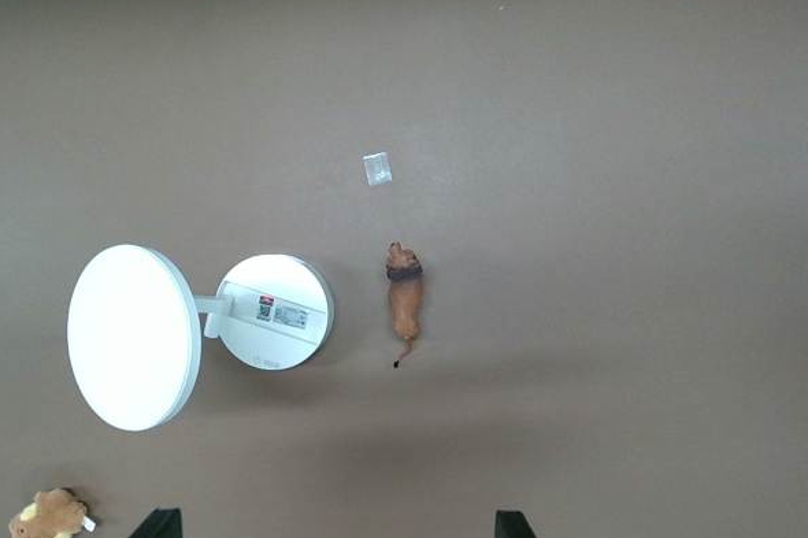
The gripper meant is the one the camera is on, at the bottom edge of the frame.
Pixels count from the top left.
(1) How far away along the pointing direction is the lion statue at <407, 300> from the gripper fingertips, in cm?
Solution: About 34.8 centimeters.
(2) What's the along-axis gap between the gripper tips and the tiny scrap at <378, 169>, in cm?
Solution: About 39.5 centimeters.
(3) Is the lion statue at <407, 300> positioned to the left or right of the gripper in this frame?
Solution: Right.
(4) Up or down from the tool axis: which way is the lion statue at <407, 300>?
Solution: Up.
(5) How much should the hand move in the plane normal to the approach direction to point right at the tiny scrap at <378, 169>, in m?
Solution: Right by 0.014 meters / up by 0.185 meters.
